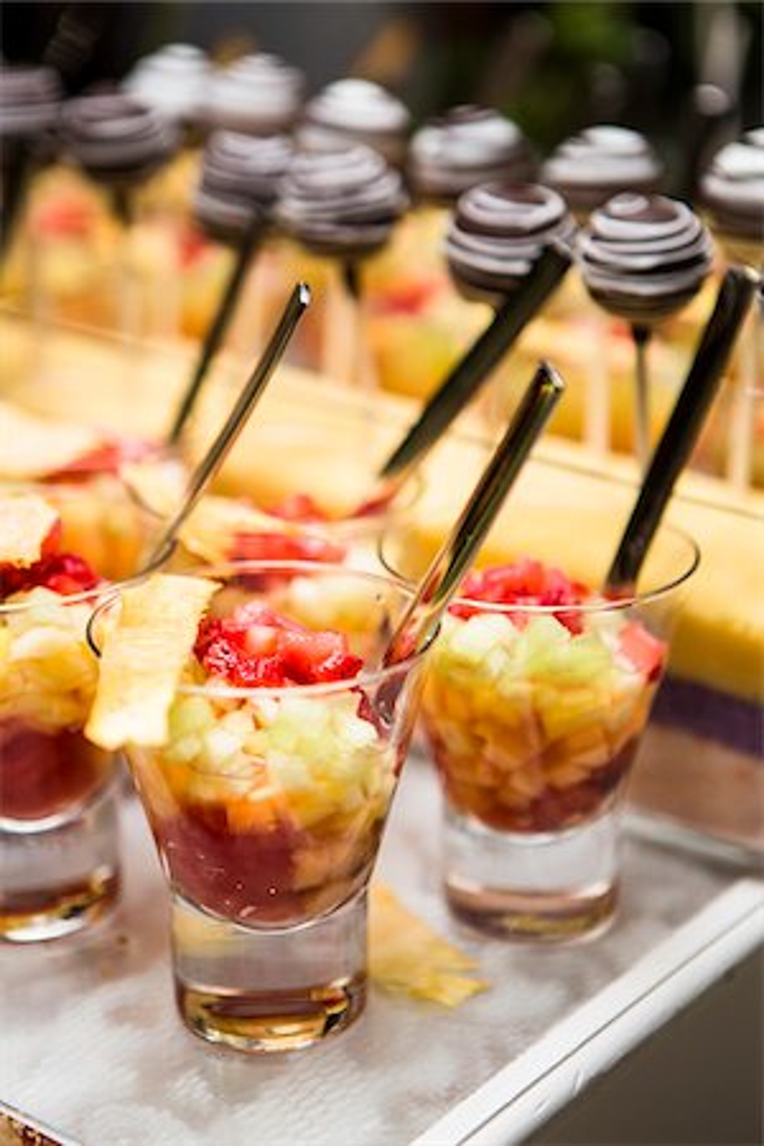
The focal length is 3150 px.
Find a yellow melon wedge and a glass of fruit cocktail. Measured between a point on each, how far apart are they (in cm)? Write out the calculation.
Yellow melon wedge: pixel (146, 660), depth: about 61.0 cm
Glass of fruit cocktail: pixel (263, 783), depth: about 60.7 cm
Difference in the image plane: about 3.3 cm
Depth difference = 61.0 - 60.7 = 0.3 cm
Distance = sqrt(difference in the image plane^2 + depth difference^2) = sqrt(3.3^2 + 0.3^2) = 3.3 cm
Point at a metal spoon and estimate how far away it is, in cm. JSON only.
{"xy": [474, 518], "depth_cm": 62.4}
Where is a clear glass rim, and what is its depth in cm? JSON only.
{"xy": [283, 688], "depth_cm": 60.4}
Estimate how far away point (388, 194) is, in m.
0.81
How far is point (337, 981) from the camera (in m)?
0.65
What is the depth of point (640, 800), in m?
0.75
